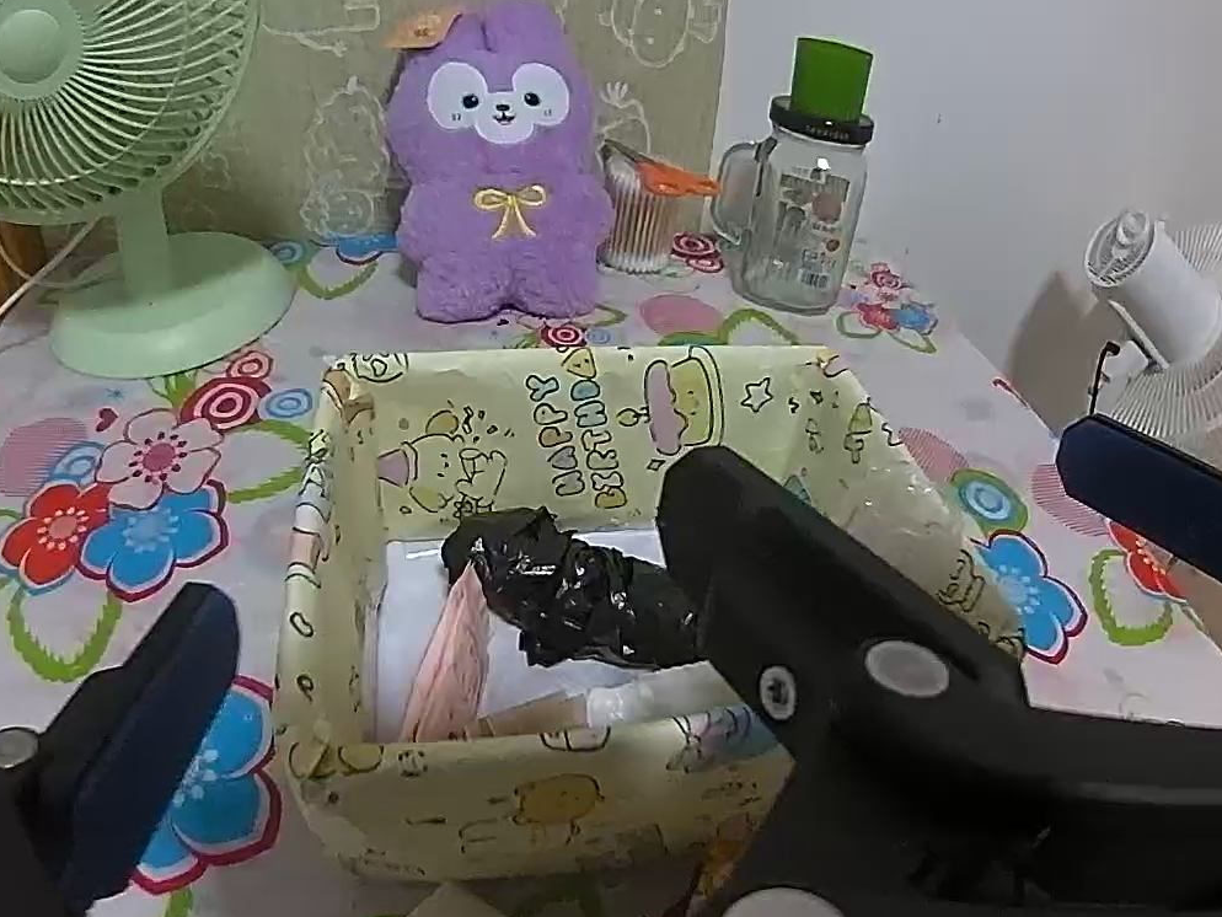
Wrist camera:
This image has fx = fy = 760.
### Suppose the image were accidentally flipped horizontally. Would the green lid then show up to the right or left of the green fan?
Left

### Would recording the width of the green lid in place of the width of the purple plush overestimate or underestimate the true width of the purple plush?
Underestimate

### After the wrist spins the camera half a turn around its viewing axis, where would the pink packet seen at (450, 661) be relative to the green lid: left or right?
Right

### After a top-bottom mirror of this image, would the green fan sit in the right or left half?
Left

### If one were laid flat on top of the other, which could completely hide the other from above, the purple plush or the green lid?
The purple plush

